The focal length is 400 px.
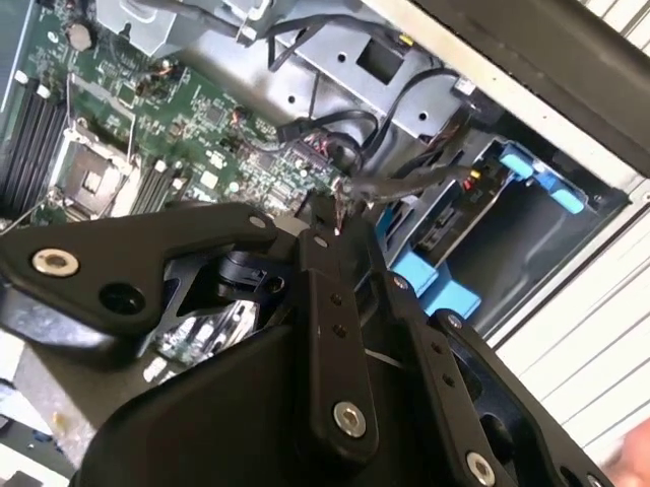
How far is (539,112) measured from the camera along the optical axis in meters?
0.175

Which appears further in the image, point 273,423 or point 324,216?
point 324,216

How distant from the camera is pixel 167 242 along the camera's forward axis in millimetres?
84

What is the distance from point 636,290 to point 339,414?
1.364ft

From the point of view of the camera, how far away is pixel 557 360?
40.3 cm

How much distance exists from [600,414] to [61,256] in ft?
1.710

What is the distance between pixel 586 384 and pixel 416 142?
307mm

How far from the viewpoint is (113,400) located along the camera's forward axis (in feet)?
0.204

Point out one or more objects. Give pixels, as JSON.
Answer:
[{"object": "dark disk wire", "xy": [406, 185]}]

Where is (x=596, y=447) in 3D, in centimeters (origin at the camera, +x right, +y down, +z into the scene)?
(30.2, 22.7, 44.0)

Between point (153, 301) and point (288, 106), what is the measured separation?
304mm

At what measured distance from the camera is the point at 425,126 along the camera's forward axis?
9.86 inches

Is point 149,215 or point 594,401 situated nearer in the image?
point 149,215

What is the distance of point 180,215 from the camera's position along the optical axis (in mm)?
93

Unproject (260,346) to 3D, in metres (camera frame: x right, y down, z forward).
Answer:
(-0.012, 0.020, 0.079)

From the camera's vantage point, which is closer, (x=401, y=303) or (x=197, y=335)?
(x=401, y=303)

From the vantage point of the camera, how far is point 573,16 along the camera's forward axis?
164 mm

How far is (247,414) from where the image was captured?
0.213ft
